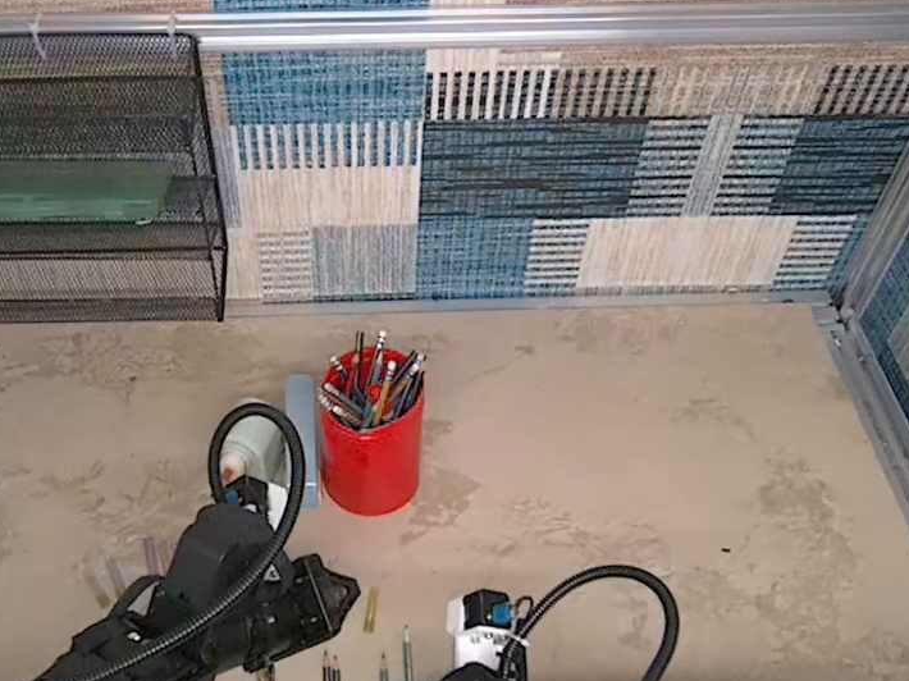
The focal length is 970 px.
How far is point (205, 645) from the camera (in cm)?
66.0
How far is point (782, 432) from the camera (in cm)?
111.6
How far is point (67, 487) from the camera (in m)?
1.070
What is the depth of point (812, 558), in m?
1.005
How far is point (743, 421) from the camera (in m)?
1.119
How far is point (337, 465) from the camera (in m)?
0.985
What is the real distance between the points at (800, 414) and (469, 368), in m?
0.385
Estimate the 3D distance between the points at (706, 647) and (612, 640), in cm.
9.1
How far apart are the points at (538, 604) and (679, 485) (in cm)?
37.0
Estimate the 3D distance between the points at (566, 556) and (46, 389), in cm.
63.2
